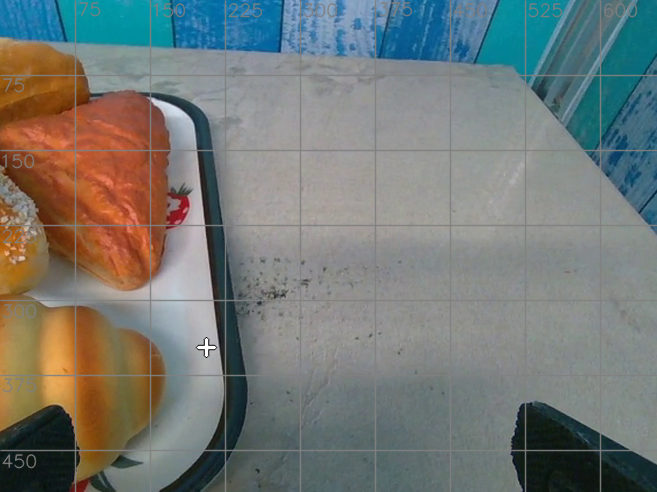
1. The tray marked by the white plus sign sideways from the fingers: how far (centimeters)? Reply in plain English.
I'd say 3.6 centimetres to the left.
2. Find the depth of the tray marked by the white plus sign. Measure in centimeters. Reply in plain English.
Close to 18.8 centimetres.
